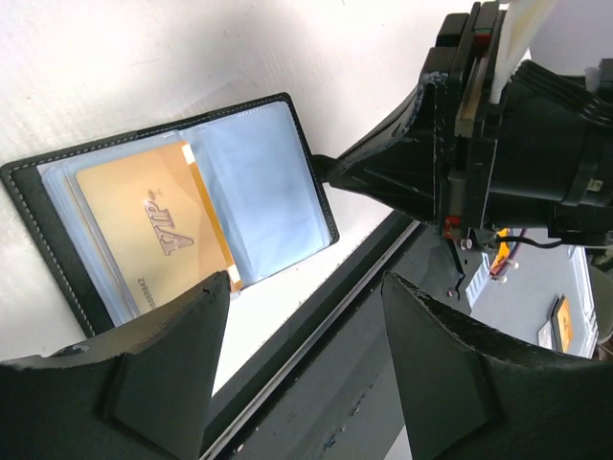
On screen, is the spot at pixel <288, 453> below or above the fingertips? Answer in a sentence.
In the image, the spot at pixel <288, 453> is below the fingertips.
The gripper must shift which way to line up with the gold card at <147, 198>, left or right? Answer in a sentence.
The side of the gripper that the gold card at <147, 198> is on is the left.
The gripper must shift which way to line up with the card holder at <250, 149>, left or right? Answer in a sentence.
The side of the gripper that the card holder at <250, 149> is on is the left.
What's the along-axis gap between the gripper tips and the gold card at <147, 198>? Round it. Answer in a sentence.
Along the gripper's pointing direction, the gold card at <147, 198> lies ahead of the fingertips by 5 cm.
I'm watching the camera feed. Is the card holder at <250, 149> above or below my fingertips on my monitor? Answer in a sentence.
In the photo, the card holder at <250, 149> is above the fingertips.
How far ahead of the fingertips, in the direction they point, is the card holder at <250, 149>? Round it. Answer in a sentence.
The axial distance from the jaws to the card holder at <250, 149> is 10 cm.
